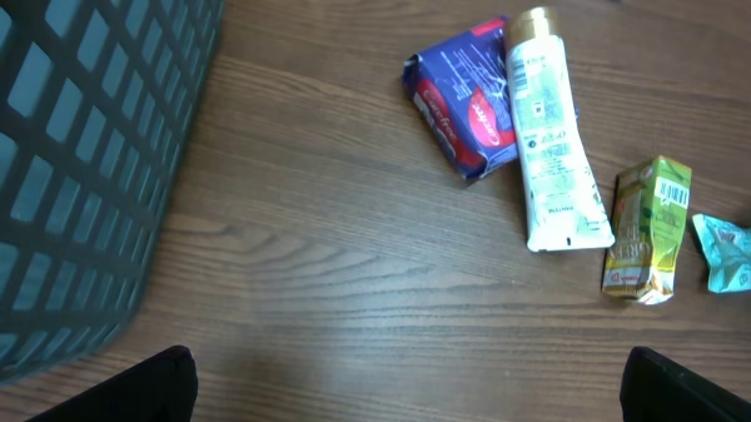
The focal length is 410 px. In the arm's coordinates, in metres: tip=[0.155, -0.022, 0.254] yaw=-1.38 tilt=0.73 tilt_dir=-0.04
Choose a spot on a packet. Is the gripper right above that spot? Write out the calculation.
Packet: pixel (652, 199)
Spot straight below the gripper: (338, 341)
Gap right in the picture ≈ 0.279 m
Gap up in the picture ≈ 0.128 m
Picture right, in the arm's axes = (cos(yaw), sin(yaw)) = (cos(-1.38), sin(-1.38)) = (0.190, -0.982)
Picture up, in the arm's axes = (-sin(yaw), cos(yaw)) = (0.982, 0.190)
Move = gap right × picture right + gap up × picture up = 0.279 × (0.190, -0.982) + 0.128 × (0.982, 0.190) = (0.179, -0.250) m
Goal = tip + move = (0.155, -0.022) + (0.179, -0.250) = (0.334, -0.272) m
Distance to move = √(0.179² + (-0.250)²) = 0.307 m
Lined up (within 0.02 m)? 0.307 ≥ 0.02, so no
